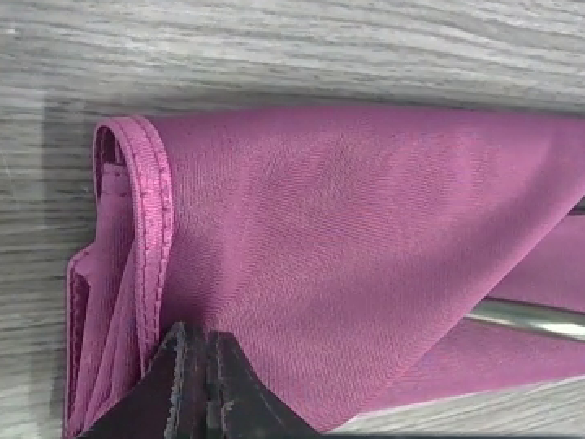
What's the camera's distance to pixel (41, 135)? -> Somewhere near 12 centimeters.
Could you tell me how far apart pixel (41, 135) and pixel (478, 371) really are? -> Straight line: 15 centimeters.
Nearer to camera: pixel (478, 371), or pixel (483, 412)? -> It's pixel (478, 371).
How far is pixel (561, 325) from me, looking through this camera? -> Around 21 centimeters.
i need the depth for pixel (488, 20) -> Its depth is about 18 centimeters.
